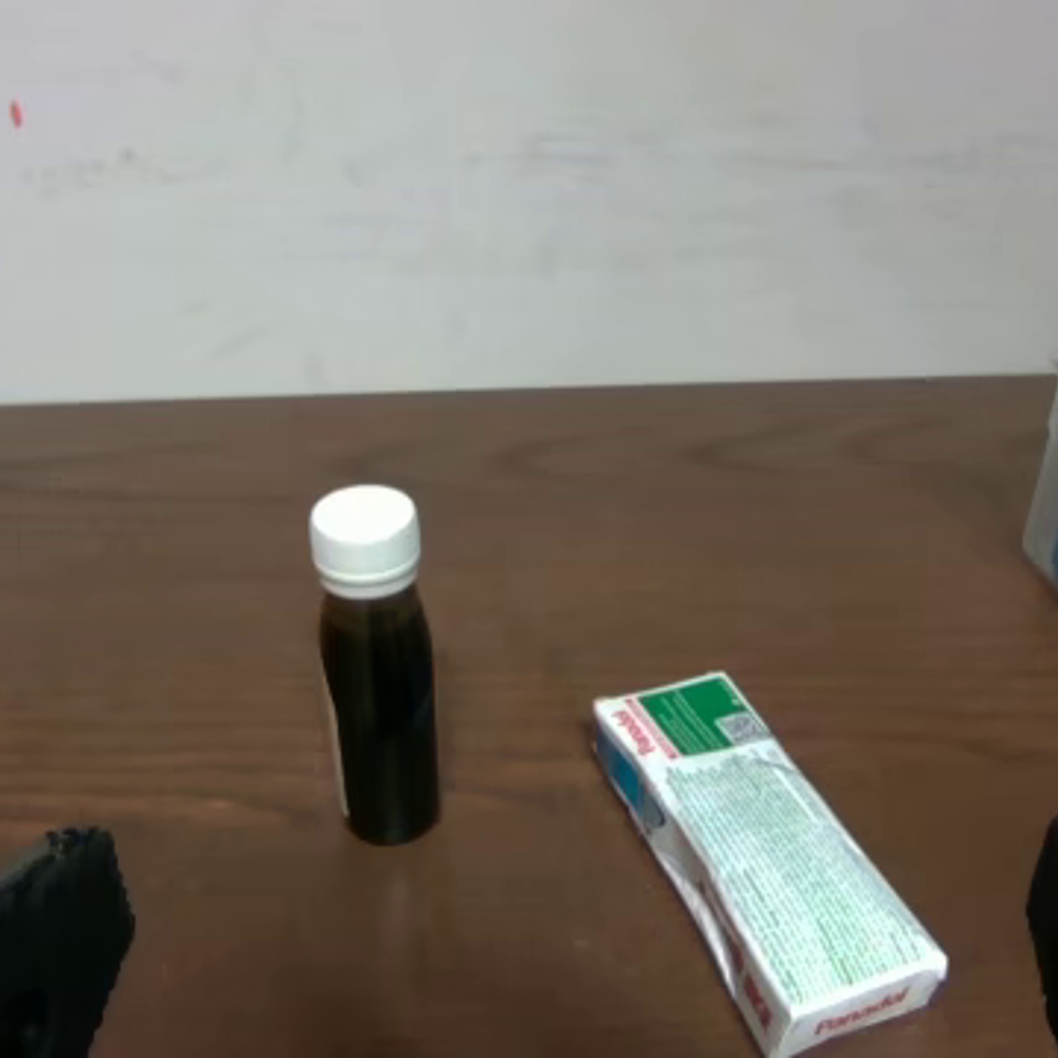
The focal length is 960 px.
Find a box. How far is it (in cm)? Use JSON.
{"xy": [833, 965], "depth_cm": 24.0}
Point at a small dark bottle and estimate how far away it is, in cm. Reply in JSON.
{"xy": [362, 524], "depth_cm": 25.8}
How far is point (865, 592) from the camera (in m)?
0.430
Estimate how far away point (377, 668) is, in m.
0.269
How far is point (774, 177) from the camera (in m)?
0.565
